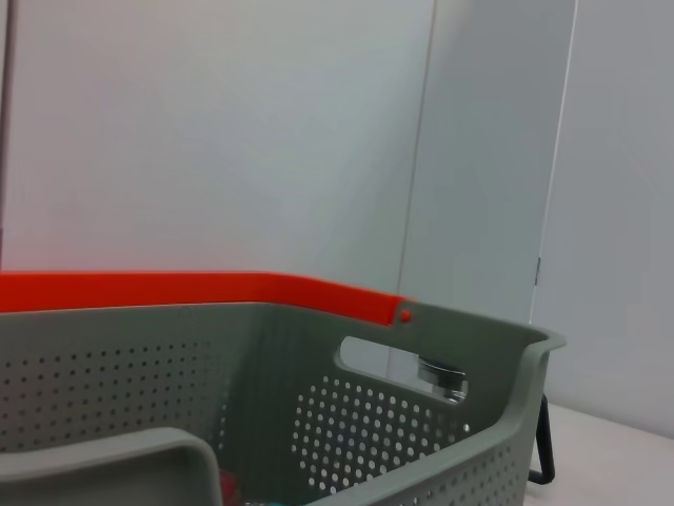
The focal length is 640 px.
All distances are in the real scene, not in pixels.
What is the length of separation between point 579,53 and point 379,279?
0.522 meters

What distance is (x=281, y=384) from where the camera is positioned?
512mm

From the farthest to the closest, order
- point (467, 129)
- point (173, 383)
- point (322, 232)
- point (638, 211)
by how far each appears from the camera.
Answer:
1. point (638, 211)
2. point (467, 129)
3. point (322, 232)
4. point (173, 383)

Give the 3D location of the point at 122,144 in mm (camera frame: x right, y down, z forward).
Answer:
(-140, -76, 435)

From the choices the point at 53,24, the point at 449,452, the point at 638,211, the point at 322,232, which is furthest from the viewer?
the point at 638,211

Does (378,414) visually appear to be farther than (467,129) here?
No

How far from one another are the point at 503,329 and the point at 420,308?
6.7 centimetres

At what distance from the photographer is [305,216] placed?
0.572 m

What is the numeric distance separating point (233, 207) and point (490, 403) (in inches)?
9.64

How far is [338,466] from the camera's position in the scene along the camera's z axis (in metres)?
0.489

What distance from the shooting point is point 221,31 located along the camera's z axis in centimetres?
47.7

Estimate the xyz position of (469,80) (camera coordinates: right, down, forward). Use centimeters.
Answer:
(15.7, -20.0, 73.0)

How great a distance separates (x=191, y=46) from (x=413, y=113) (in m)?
0.274

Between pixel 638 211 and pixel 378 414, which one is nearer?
pixel 378 414

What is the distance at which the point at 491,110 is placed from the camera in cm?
77.9

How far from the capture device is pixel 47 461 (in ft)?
0.455

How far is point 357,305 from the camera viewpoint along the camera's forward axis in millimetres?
483

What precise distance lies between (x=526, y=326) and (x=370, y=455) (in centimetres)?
15.8

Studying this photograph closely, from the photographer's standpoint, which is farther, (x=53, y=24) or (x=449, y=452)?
(x=53, y=24)

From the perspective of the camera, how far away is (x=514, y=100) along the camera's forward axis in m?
0.821

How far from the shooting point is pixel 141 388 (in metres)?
0.447

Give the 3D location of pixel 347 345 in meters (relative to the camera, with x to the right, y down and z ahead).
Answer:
(0.017, 0.089, 0.647)

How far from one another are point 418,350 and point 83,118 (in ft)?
0.888
